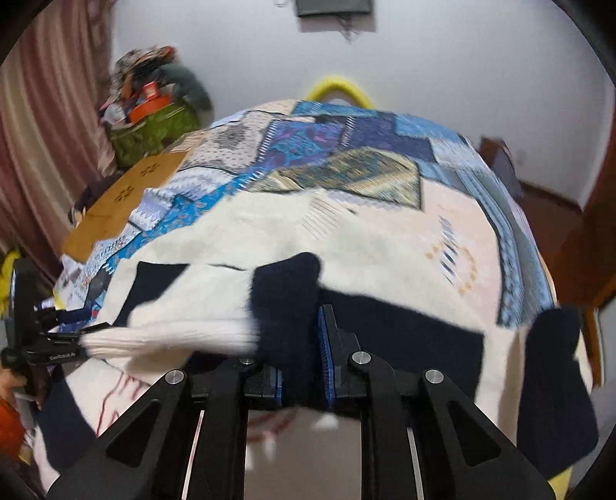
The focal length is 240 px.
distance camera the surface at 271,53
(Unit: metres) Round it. From the viewpoint of this photo, the surface at 271,53 is 1.00 m away.
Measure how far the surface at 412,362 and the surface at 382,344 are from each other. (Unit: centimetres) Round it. The distance from the surface at 412,362 to the surface at 382,344 is 3 cm.
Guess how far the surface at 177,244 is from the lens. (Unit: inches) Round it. Along the camera's viewing axis, the surface at 177,244 is 10 in out.
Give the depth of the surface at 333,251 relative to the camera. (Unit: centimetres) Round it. Along the camera's viewing axis, the surface at 333,251 is 21 cm out.
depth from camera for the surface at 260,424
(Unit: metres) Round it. The z-distance from the camera to the surface at 260,424 is 0.12 m.
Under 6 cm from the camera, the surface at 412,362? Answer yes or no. no
